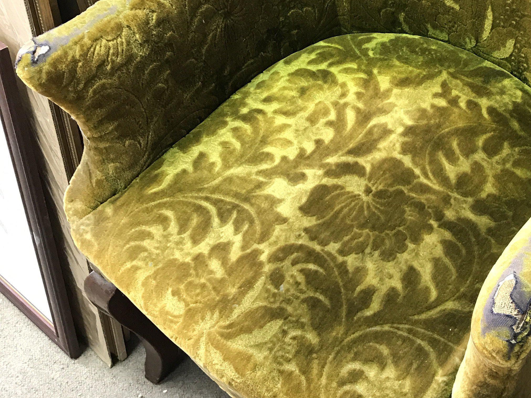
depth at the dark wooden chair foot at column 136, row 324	1.67 m
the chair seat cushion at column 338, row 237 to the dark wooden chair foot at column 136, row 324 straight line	0.32 m
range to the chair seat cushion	1.50 m
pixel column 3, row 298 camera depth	1.93 m
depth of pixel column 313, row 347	1.43 m
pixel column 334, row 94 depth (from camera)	1.65 m
